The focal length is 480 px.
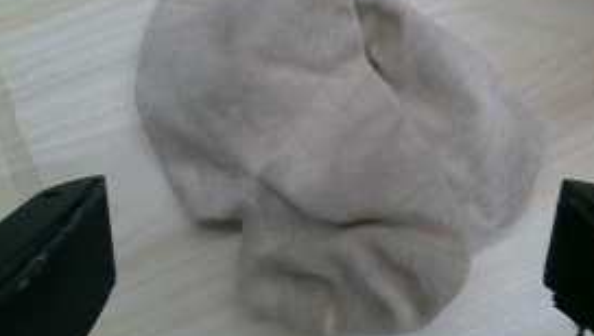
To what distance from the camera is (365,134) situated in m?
0.178

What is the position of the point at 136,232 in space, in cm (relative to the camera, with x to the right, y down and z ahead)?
(-5.9, 2.4, 17.2)

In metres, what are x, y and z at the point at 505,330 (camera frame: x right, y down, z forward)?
(0.076, 0.059, 0.173)

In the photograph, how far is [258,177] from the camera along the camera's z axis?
0.574 feet

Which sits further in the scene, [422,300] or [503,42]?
[503,42]

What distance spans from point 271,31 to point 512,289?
0.432 ft

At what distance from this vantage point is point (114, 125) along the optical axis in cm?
17.7

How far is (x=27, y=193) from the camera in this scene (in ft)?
0.567

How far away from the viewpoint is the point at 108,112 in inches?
6.98

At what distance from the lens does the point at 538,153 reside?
0.181 meters

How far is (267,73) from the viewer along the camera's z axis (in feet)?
0.594

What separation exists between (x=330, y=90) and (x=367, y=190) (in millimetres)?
41

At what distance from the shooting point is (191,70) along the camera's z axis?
0.591 ft

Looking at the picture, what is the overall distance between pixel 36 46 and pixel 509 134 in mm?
185

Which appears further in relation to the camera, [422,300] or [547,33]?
[547,33]

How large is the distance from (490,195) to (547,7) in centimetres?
7.9

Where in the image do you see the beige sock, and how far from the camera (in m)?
[337, 160], 0.174 m
